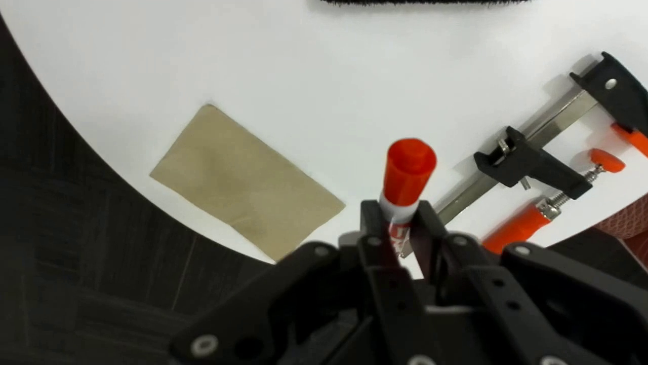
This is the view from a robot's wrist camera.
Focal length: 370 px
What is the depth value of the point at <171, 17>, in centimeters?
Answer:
27 cm from the camera.
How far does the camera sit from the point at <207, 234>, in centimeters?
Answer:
The depth is 40 cm.
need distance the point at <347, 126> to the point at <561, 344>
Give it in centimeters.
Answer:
I get 26 cm.
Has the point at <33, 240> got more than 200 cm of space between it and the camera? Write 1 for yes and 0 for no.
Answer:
0
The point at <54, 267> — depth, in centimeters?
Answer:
The depth is 151 cm.
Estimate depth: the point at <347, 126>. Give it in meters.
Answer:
Maybe 0.32 m.
